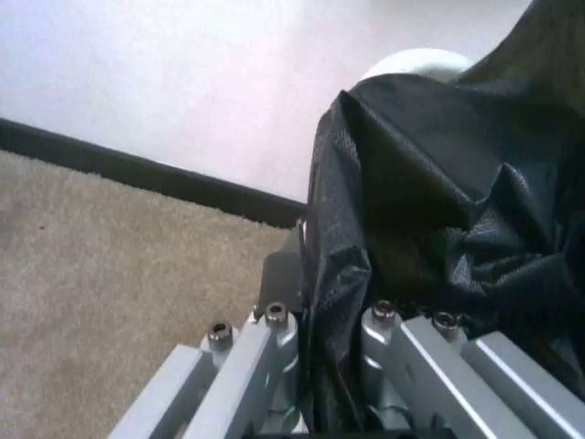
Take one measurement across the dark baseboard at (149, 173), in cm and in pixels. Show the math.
Real size ≈ 4.8 cm
Edges: (146, 189), (153, 162)
Apparent size = √((153 − 146)² + (189 − 162)²) = 28 px
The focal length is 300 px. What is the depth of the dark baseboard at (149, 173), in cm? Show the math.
Distance from the camera = focal length × real size ÷ apparent size = 300 × 4.8 ÷ 28 = 51.4 cm
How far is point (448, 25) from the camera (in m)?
0.37
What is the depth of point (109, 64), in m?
0.44
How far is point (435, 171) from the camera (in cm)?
11.7
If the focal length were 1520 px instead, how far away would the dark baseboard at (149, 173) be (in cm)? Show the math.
Distance from the camera = focal length × real size ÷ apparent size = 1520 × 4.8 ÷ 28 = 260.6 cm
